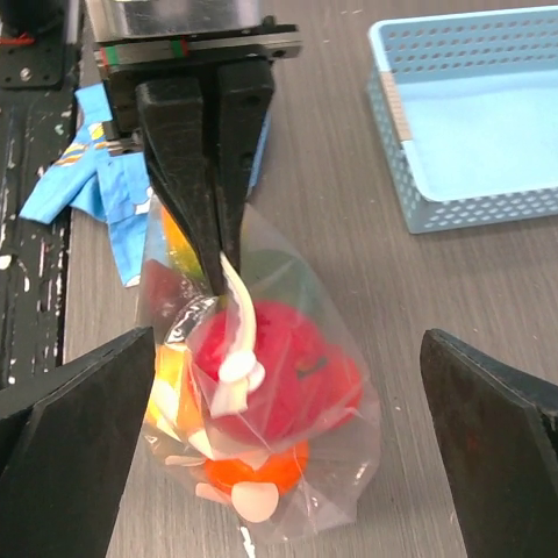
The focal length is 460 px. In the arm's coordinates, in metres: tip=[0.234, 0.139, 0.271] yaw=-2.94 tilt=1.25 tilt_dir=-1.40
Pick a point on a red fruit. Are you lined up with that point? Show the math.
Red fruit: pixel (313, 378)
Spot straight below the gripper: (270, 384)
Error right in the picture ≈ 0.025 m
Error up in the picture ≈ 0.007 m
Picture right, in the arm's axes = (cos(yaw), sin(yaw)) = (cos(-2.94), sin(-2.94)) = (-0.980, -0.200)
Picture up, in the arm's axes = (-sin(yaw), cos(yaw)) = (0.200, -0.980)
Move = error right × picture right + error up × picture up = 0.025 × (-0.980, -0.200) + 0.007 × (0.200, -0.980) = (-0.023, -0.012) m
Target = tip + move = (0.234, 0.139) + (-0.023, -0.012) = (0.211, 0.127) m
Length of the move = √((-0.023)² + (-0.012)²) = 0.026 m
Lined up (within 0.02 m)? 0.026 ≥ 0.02, so no
